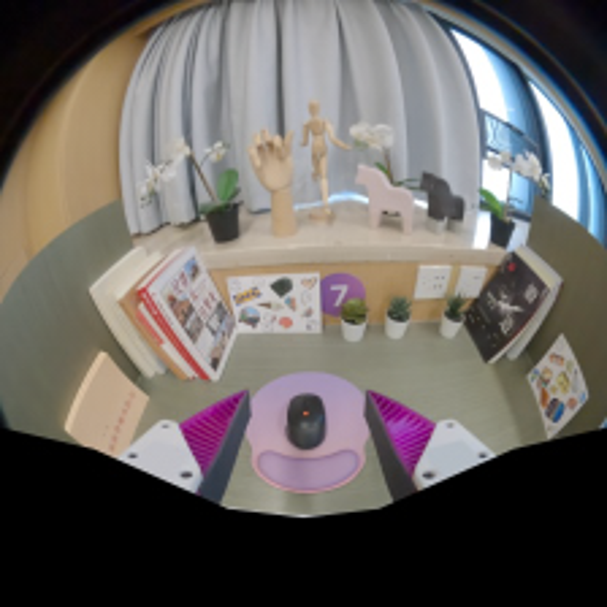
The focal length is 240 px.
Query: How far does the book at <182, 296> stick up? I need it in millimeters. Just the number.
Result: 239
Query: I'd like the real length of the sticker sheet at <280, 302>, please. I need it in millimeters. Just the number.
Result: 214
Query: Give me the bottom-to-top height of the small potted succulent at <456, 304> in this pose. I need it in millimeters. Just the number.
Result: 104
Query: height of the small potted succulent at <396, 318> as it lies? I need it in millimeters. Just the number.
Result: 97
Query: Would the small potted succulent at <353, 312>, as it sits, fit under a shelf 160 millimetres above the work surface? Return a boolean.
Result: True
